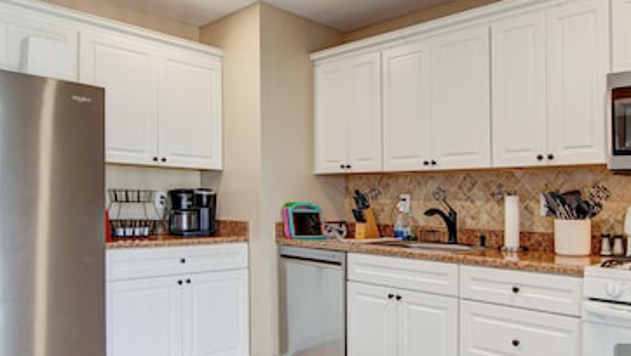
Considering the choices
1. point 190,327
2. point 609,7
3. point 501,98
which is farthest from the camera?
point 190,327

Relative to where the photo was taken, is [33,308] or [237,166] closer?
[33,308]

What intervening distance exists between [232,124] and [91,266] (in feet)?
4.65

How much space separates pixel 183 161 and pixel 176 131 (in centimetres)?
21

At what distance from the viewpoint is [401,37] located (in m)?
3.31

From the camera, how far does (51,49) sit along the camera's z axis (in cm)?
318

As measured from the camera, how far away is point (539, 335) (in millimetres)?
2211

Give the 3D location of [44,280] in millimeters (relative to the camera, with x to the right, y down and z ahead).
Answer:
(-1339, 519, 2825)

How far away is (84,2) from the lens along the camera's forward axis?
3782mm

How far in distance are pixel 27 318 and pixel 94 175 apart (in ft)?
2.55

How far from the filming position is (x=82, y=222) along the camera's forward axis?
116 inches

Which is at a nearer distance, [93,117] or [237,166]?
[93,117]

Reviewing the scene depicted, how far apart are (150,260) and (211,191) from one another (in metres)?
0.82

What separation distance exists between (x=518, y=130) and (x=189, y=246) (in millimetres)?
2214

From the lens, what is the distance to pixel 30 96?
9.27ft

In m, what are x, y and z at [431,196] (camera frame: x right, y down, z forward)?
(0.83, 0.13, 3.54)

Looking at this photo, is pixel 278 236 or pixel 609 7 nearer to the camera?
pixel 609 7

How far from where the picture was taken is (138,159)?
3.62 metres

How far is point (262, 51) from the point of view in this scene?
3.71 metres

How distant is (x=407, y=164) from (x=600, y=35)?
1.37m

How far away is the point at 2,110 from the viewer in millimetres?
2751

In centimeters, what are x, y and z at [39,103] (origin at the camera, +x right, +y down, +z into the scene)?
(-136, -37, 285)

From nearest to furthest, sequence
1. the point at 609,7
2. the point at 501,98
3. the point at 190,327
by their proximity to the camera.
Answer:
1. the point at 609,7
2. the point at 501,98
3. the point at 190,327
